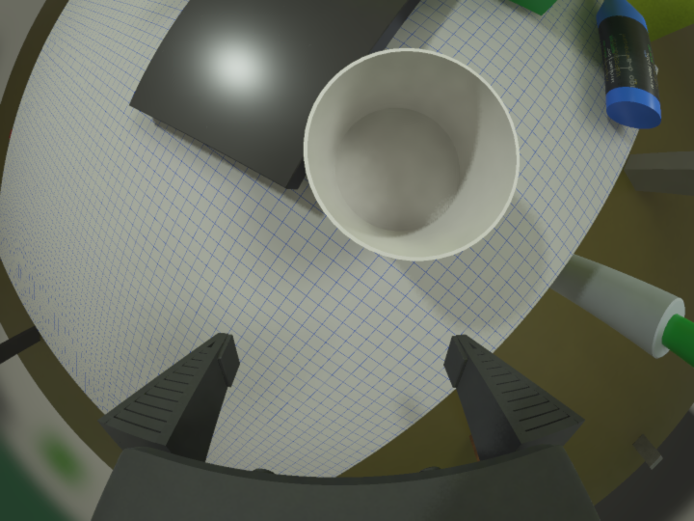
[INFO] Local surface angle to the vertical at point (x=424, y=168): 90 deg
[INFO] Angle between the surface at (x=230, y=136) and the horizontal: 0 deg
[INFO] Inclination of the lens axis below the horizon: 76 deg
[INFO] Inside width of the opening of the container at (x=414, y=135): 9.7 cm
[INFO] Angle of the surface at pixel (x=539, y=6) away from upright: 0 deg
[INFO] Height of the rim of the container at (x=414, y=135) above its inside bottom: 9.1 cm
